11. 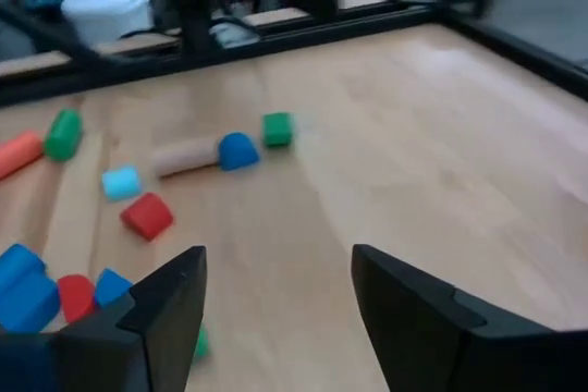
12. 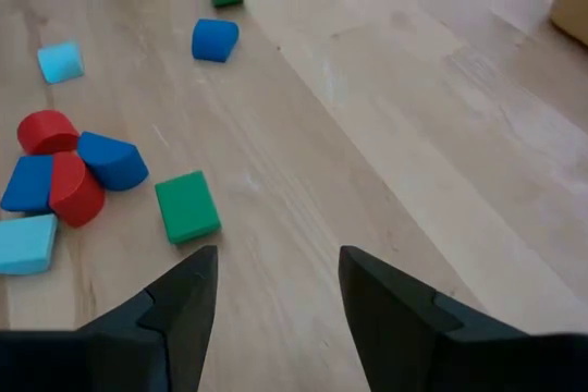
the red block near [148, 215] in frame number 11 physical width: 34 mm
